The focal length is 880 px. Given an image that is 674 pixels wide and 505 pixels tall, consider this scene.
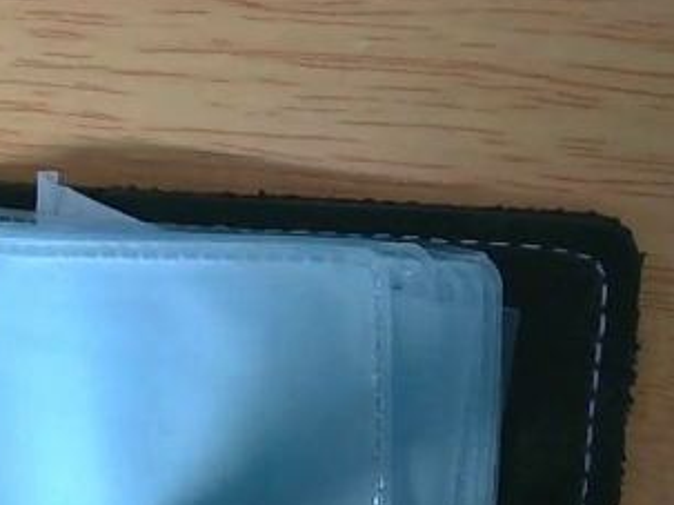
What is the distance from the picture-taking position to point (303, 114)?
0.307ft

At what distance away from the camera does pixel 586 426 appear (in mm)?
89

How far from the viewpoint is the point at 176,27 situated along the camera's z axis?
96 mm

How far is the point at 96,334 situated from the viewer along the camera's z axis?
9.3 cm

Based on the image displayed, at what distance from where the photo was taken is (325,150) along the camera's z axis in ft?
0.307

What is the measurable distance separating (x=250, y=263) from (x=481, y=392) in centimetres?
2.6

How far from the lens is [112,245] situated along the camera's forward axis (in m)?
0.091

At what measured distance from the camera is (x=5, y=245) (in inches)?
3.76

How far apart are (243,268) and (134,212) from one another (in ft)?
0.069

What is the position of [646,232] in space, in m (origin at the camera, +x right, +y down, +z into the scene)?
(0.030, -0.002, 0.086)

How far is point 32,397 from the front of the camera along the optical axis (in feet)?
0.320

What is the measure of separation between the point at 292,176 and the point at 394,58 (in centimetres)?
1.7

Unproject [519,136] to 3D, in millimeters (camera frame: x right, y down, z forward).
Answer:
(18, -11, 88)

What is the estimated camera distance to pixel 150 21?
0.097 metres

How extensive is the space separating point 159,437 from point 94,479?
0.011 metres

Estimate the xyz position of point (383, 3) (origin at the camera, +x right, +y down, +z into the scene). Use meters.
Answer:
(0.005, -0.025, 0.089)
